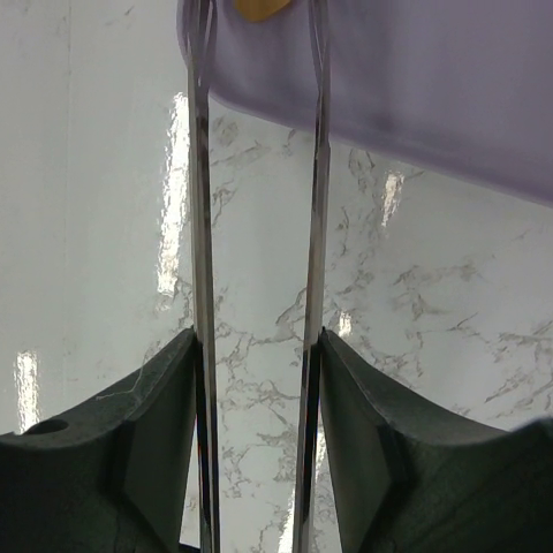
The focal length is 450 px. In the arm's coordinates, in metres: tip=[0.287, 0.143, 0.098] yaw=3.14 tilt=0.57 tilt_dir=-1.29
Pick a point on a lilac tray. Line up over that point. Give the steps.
Lilac tray: pixel (507, 95)
Spot straight below the gripper: (288, 265)
Error right in the picture ≈ 0.092 m
Error up in the picture ≈ 0.079 m
Picture right, in the arm's axes = (cos(yaw), sin(yaw)) = (cos(3.14), sin(3.14)) = (-1.000, 0.002)
Picture up, in the arm's axes = (-sin(yaw), cos(yaw)) = (-0.002, -1.000)
Move = error right × picture right + error up × picture up = 0.092 × (-1.000, 0.002) + 0.079 × (-0.002, -1.000) = (-0.092, -0.079) m
Goal = tip + move = (0.287, 0.143) + (-0.092, -0.079) = (0.195, 0.064) m
Length of the move = √((-0.092)² + (-0.079)²) = 0.121 m
Lined up before moving (within 0.02 m)? 0.121 ≥ 0.02, so no
